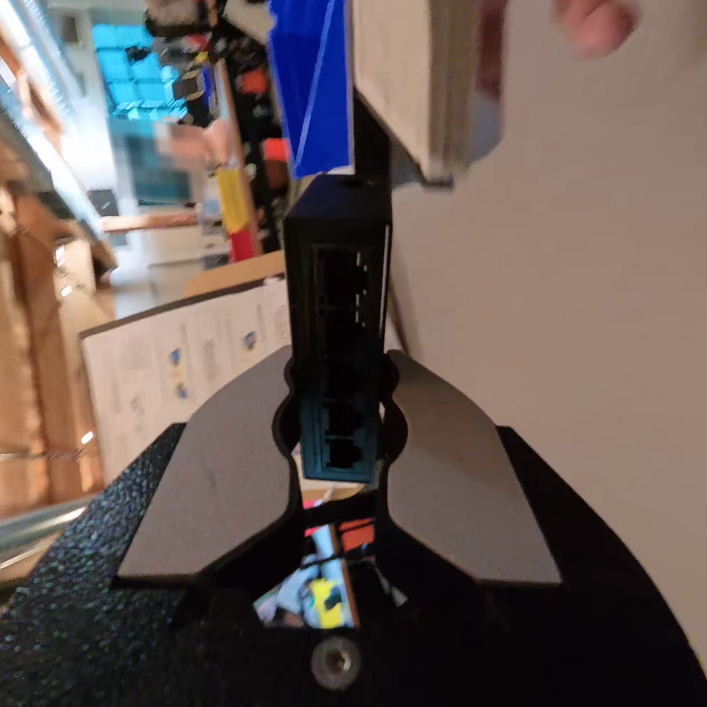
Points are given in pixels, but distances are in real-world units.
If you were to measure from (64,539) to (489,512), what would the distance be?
7.4 centimetres

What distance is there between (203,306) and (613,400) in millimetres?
502

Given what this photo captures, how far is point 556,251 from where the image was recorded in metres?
0.289

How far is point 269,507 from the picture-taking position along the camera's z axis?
7.1cm

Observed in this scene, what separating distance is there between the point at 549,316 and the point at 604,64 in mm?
145

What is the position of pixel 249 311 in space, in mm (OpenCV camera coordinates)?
(-145, -54, 554)

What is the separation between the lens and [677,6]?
0.204m

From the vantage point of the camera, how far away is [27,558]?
3.073 metres

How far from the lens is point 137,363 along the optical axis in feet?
1.992

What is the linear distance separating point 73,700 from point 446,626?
47 millimetres

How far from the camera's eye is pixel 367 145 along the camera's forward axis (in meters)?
0.159

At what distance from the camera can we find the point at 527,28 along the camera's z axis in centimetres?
29.0

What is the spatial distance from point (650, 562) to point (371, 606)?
1977mm

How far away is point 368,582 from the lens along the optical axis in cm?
200.0

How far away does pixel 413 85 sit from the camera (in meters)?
0.060

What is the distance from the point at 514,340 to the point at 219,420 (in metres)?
0.302

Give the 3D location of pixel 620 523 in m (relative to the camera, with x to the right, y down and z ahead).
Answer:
(0.175, 0.114, 0.264)

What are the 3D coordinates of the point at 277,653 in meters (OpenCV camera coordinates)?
(-0.010, 0.037, 0.046)
